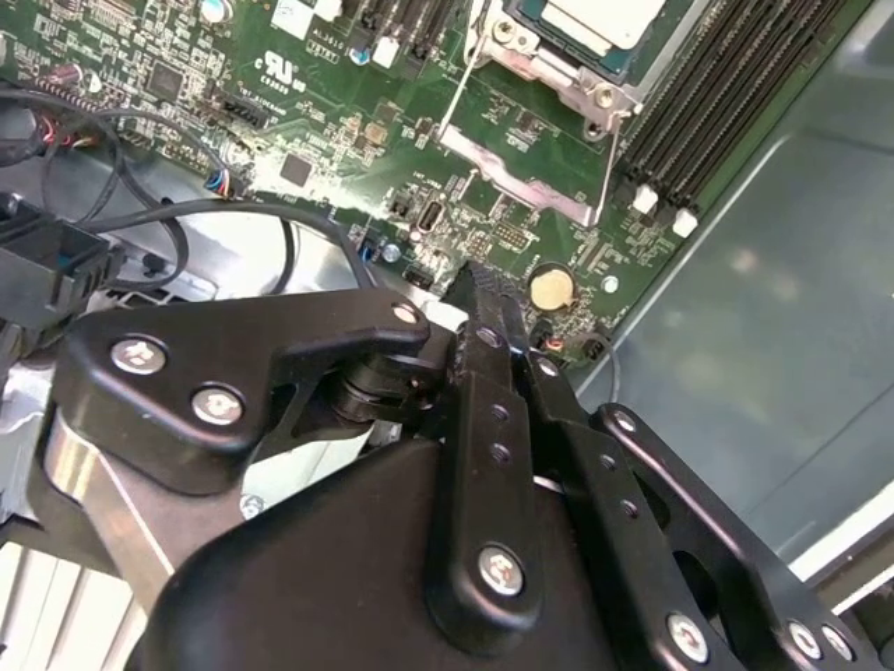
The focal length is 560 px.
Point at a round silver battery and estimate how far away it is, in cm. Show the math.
Pixel: (555, 287)
Edges: (527, 287), (576, 287)
Size in the image = 576 - 527 = 49 px
Actual size ≈ 2.2 cm
Depth = focal length × actual size / size in the image = 560 × 2.2 / 49 = 25.1 cm
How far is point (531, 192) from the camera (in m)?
0.180
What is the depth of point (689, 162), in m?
0.226
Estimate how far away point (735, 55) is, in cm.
20.8
